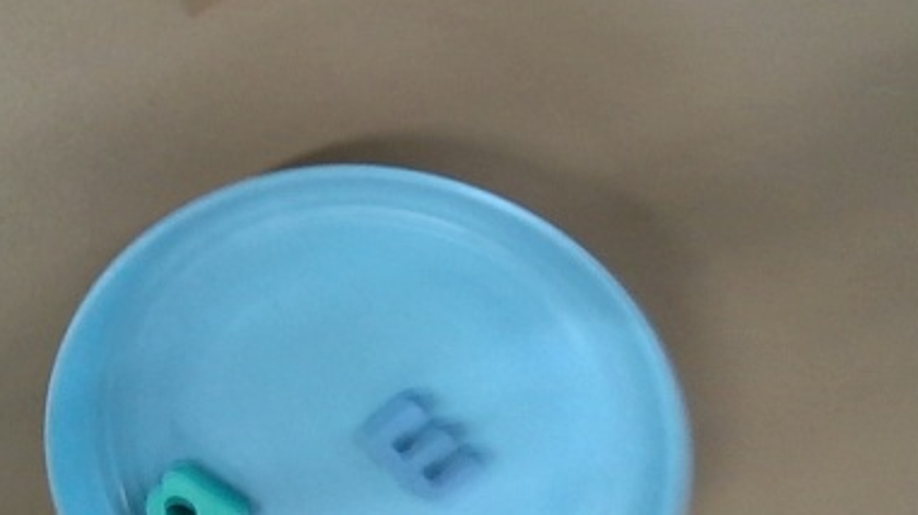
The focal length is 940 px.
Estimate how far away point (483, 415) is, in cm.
29.7
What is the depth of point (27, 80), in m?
0.276
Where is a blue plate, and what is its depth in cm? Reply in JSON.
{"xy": [381, 359], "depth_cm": 29.4}
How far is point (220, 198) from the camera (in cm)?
25.8
